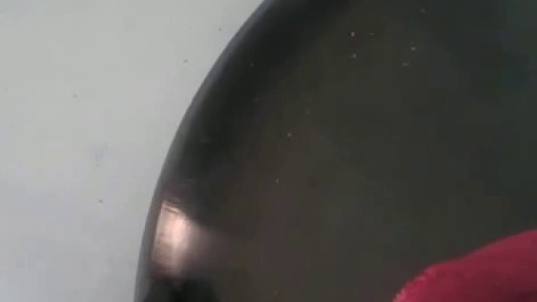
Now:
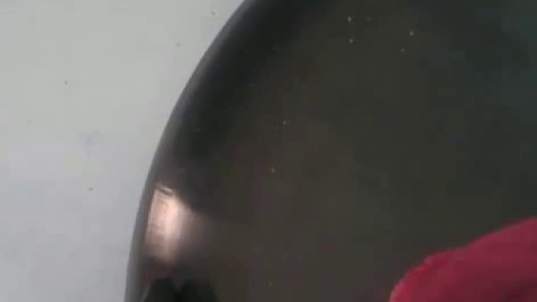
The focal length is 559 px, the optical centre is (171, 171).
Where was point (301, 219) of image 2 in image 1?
[304, 232]
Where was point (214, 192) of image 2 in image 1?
[219, 204]
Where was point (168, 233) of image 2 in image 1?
[175, 242]
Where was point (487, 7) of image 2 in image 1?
[487, 25]
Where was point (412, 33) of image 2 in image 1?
[413, 50]
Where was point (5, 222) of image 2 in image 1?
[14, 233]
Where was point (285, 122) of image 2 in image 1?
[289, 137]
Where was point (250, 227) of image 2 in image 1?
[254, 240]
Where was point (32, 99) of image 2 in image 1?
[41, 112]
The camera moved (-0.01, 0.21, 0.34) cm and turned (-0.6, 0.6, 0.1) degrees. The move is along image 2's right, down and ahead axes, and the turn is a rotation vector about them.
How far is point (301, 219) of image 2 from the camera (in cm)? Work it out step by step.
Same point in image 1: (304, 232)
Lens distortion: small
Corrected for the turn = (304, 232) rotated by (0.6, -0.6, -0.1) degrees = (298, 226)
Parallax in y = 226 − 219 = 7 px, too small to triangulate
Estimated depth ≈ 14.2 cm
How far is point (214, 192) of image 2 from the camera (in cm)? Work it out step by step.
Same point in image 1: (219, 204)
Lens distortion: small
Corrected for the turn = (219, 204) rotated by (0.6, -0.6, -0.1) degrees = (213, 198)
Parallax in y = 198 − 192 = 6 px, too small to triangulate
Estimated depth ≈ 15.1 cm
